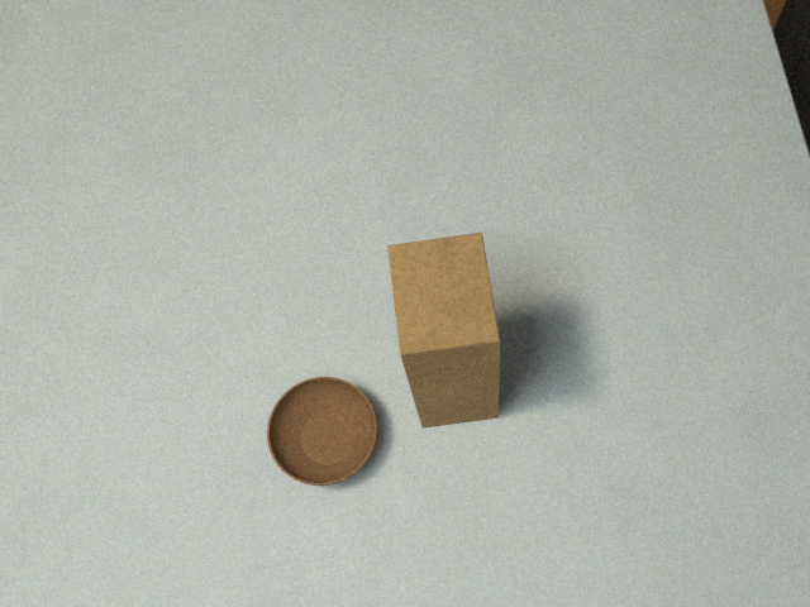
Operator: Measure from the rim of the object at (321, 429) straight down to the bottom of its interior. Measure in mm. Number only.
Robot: 28
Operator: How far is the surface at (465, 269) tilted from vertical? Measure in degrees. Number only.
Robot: 90
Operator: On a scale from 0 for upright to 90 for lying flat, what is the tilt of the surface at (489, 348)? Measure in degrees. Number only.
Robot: 1
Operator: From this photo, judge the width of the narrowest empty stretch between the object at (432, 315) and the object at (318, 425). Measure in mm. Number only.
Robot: 34
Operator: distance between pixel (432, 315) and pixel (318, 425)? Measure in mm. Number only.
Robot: 219
